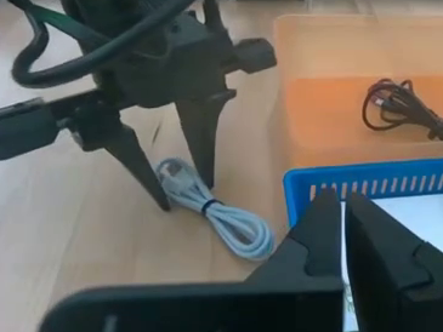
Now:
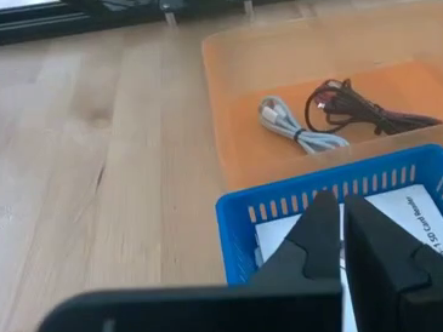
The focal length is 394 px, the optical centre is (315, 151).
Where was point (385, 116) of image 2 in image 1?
[441, 122]
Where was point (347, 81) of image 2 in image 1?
[407, 82]
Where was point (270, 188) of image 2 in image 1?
[332, 171]
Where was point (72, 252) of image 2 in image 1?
[126, 200]
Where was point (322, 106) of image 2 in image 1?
[380, 101]
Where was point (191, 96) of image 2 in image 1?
hidden
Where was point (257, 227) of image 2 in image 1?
hidden
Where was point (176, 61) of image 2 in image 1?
[234, 35]
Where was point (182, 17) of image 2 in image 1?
out of view
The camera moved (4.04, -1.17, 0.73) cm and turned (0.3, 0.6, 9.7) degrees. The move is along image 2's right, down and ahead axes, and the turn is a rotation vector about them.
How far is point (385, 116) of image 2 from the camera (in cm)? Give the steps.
Same point in image 1: (441, 122)
Lens distortion: small
Without the rotation = (441, 122) rotated by (-0.3, -0.6, -9.7) degrees = (430, 104)
Shift in x = 430 − 385 = 45 px
Pixels from centre = 430 − 315 = 115 px
Depth = (focal length × move right − pixels from centre × move ahead) / shift = (394 × 4.04 − 115 × 0.73) / 45 = (1591.76 − 83.95) / 45 = 1507.81 / 45 = 33.5 cm
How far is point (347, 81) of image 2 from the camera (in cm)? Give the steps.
Same point in image 1: (407, 82)
Lens distortion: small
Without the rotation = (407, 82) rotated by (-0.3, -0.6, -9.7) degrees = (390, 70)
Shift in x = 390 − 347 = 43 px
Pixels from centre = 390 − 315 = 75 px
Depth = (focal length × move right − pixels from centre × move ahead) / shift = (394 × 4.04 − 75 × 0.73) / 43 = (1591.76 − 54.75) / 43 = 1537.01 / 43 = 35.7 cm
